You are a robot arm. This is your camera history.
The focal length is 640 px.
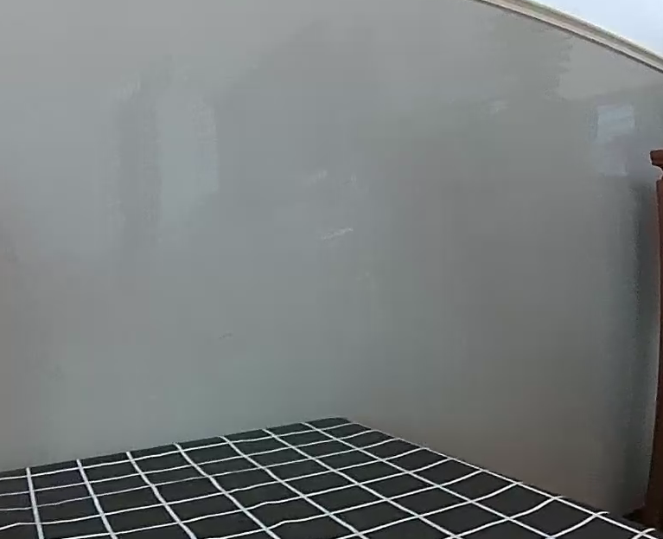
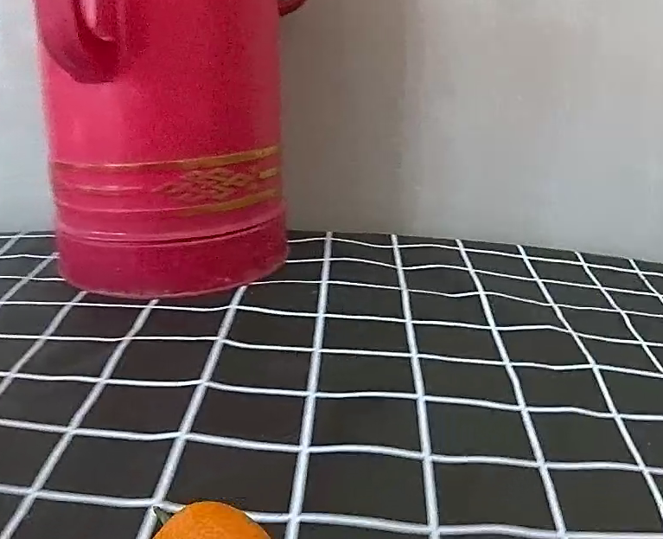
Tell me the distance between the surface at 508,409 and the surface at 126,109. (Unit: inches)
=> 9.0
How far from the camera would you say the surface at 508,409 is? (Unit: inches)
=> 10.2
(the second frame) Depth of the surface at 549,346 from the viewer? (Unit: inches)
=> 12.4
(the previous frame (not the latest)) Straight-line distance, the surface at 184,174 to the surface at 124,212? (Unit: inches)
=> 2.8
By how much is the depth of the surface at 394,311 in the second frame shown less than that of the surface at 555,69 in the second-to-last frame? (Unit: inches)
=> 21.3
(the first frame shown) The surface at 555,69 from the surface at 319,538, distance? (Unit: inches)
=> 30.4
